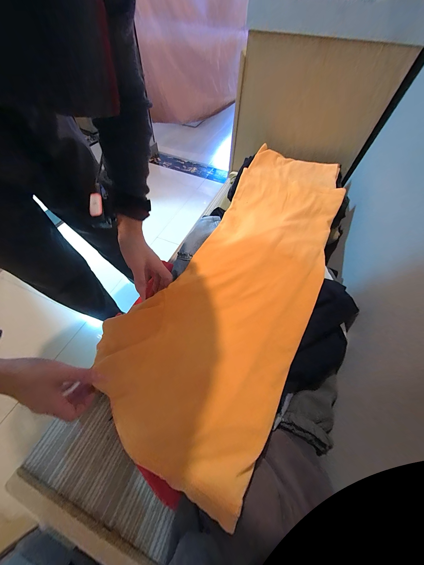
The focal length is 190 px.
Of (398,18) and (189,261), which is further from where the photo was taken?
(398,18)

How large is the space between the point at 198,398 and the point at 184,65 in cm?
204.9

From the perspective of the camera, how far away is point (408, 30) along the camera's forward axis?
18.97 inches

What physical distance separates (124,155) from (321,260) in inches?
16.07

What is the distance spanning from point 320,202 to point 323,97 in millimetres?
458

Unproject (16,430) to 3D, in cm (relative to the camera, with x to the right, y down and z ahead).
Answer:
(-70.3, 53.3, 68.6)

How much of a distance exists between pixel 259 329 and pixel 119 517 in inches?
13.08

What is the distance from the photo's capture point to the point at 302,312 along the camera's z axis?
322 mm

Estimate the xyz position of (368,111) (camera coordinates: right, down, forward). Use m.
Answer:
(0.439, -0.480, 0.536)

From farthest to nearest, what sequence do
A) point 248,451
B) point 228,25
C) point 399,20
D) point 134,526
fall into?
point 228,25 > point 399,20 > point 134,526 > point 248,451

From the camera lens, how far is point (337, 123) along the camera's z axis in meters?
0.596

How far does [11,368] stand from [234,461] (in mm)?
308

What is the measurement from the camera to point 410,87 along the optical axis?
1.490 ft

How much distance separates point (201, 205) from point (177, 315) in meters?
1.419

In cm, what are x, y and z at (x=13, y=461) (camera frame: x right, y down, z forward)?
(-66.0, 59.6, 63.5)

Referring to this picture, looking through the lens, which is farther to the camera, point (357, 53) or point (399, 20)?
point (357, 53)

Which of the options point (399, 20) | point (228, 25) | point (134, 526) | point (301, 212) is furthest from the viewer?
point (228, 25)

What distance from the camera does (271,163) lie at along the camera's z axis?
1.935 ft

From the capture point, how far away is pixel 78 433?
0.320m

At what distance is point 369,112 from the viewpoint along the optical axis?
53.5 centimetres

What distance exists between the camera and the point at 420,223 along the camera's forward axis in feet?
0.928

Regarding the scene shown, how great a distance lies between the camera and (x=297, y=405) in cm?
30.1

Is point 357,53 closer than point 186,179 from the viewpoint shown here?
Yes
